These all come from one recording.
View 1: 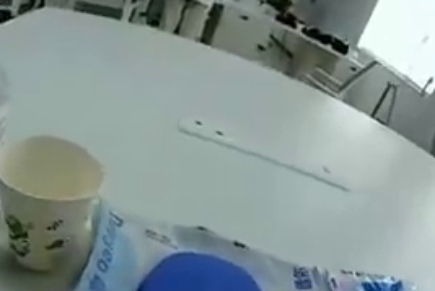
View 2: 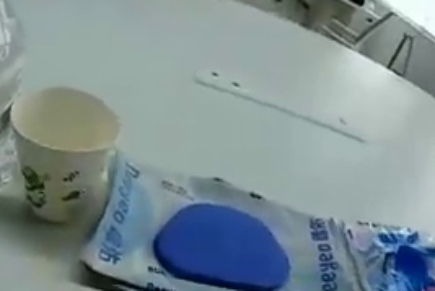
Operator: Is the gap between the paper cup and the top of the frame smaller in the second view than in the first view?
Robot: Yes
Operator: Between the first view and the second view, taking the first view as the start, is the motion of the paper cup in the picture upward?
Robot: Yes
